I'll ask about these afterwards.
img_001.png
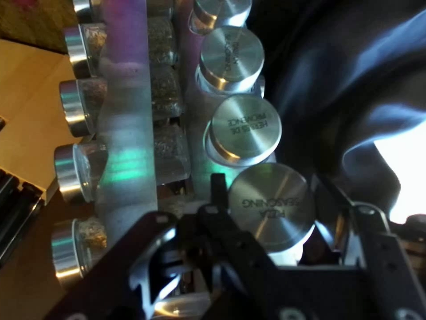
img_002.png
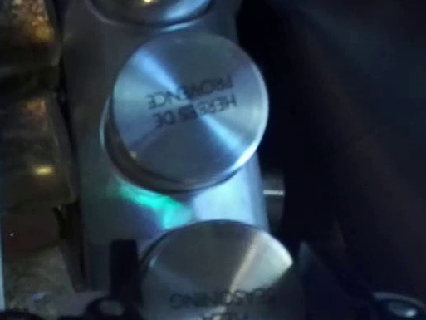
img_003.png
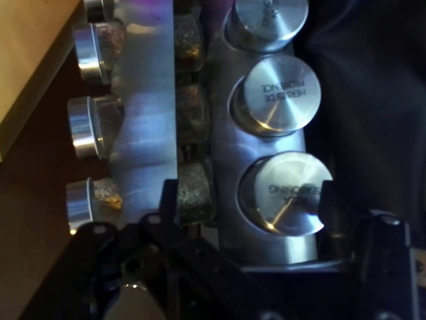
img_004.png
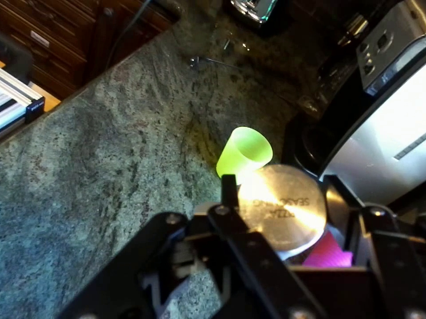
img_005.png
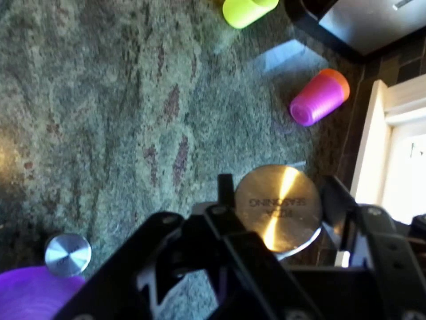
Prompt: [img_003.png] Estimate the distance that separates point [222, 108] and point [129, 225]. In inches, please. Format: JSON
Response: {"answer_in": 3.9}

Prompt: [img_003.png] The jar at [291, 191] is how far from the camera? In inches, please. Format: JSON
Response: {"answer_in": 6.5}

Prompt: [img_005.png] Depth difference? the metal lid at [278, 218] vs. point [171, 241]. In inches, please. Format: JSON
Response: {"answer_in": 1.7}

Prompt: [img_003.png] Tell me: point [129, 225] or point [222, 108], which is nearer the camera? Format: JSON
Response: {"answer": "point [129, 225]"}

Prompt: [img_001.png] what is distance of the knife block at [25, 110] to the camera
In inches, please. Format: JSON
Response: {"answer_in": 17.8}

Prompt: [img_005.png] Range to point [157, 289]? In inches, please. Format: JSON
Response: {"answer_in": 4.3}

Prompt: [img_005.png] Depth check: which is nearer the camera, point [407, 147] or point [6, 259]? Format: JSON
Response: {"answer": "point [6, 259]"}

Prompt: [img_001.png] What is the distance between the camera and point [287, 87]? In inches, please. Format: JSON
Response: {"answer_in": 17.1}

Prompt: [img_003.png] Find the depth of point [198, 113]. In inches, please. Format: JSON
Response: {"answer_in": 7.9}

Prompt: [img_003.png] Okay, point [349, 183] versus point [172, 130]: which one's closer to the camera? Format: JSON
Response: {"answer": "point [172, 130]"}

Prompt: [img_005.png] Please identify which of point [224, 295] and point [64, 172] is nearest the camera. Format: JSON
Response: {"answer": "point [224, 295]"}

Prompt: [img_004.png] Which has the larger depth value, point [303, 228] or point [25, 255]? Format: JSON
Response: {"answer": "point [25, 255]"}

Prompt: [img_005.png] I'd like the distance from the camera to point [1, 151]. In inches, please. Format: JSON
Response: {"answer_in": 16.0}

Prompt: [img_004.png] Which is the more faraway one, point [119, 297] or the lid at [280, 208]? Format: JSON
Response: {"answer": "lid at [280, 208]"}

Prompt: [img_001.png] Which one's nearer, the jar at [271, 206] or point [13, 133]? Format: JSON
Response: {"answer": "jar at [271, 206]"}

